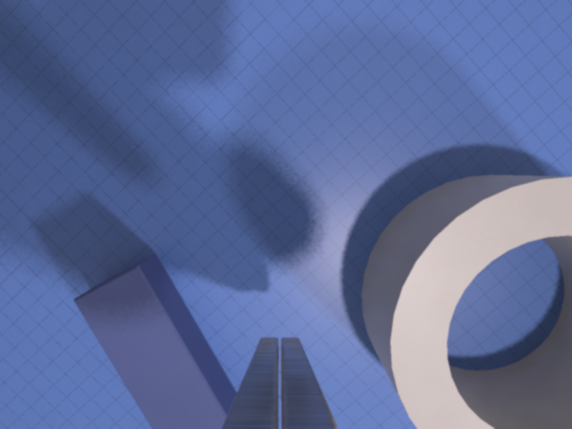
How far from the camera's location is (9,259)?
0.574 ft

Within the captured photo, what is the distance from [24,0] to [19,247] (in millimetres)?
114

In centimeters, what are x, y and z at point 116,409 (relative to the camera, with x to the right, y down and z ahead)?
(-8.7, 10.0, 18.5)

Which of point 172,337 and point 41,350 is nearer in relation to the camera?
point 172,337

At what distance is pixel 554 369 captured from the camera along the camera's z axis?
16.7 centimetres

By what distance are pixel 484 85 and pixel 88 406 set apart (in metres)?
0.247

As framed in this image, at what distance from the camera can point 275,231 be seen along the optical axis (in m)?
0.174

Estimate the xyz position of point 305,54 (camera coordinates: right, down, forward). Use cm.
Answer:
(0.9, -7.2, 16.5)

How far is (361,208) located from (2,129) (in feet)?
0.569

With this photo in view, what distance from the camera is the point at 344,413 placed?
186mm

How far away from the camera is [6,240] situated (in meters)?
0.174

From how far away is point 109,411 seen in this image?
18.5 centimetres

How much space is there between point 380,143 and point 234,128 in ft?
0.221

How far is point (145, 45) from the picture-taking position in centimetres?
16.3

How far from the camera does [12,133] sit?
0.168m
